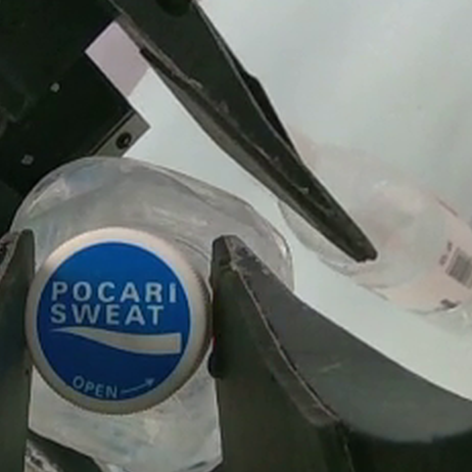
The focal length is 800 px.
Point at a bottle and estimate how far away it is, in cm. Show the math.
Location: (434, 266)
Opposite edges: (363, 287), (422, 189)
Size in pixels = sqrt((422 - 363)^2 + (287 - 189)^2) = 114 px
Physical size: about 6.1 cm
Distance from the camera = focal length * physical size / size in pixels = 800 * 6.1 / 114 = 42.8 cm
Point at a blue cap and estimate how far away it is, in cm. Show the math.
Location: (119, 301)
Opposite edges: (118, 229), (118, 413)
Size in pixels = 413 - 229 = 184 px
Physical size: about 2.8 cm
Distance from the camera = focal length * physical size / size in pixels = 800 * 2.8 / 184 = 12.2 cm
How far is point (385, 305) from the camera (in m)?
0.552
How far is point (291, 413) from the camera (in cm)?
7.3
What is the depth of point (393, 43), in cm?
65.0
